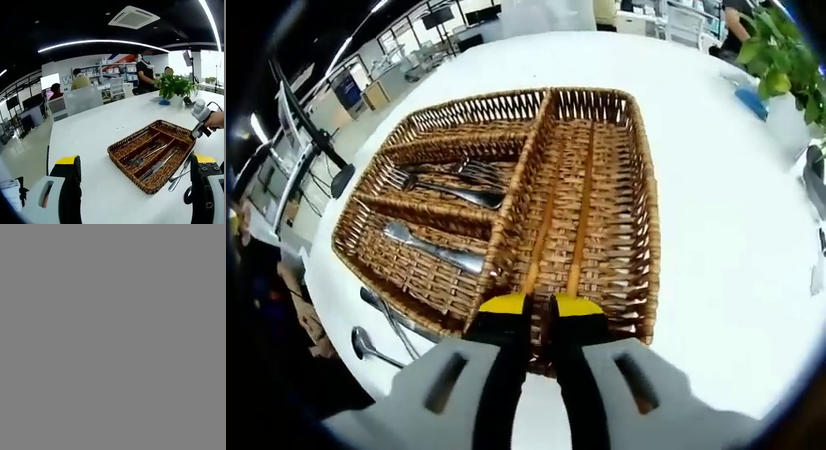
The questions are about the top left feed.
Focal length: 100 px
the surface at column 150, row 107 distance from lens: 0.865 metres
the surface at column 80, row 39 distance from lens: 3.010 metres
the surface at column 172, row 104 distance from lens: 0.810 metres
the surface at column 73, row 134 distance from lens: 0.649 metres
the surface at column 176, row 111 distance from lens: 0.687 metres
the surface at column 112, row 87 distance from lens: 2.840 metres
